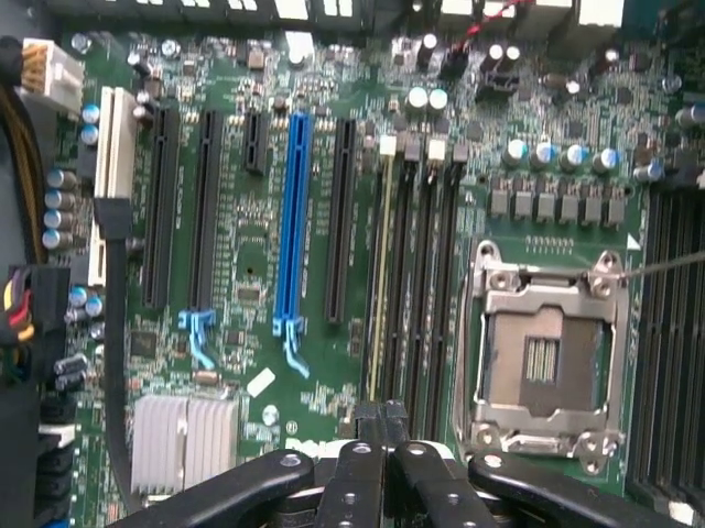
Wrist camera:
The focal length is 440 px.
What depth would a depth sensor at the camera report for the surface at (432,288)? Approximately 196 mm.
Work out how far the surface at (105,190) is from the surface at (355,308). Approximately 120 mm.
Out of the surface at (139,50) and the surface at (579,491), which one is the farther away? The surface at (139,50).
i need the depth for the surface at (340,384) Approximately 199 mm.
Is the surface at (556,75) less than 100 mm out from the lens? No.
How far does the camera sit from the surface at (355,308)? Approximately 198 mm.
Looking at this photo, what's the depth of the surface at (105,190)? Approximately 185 mm.
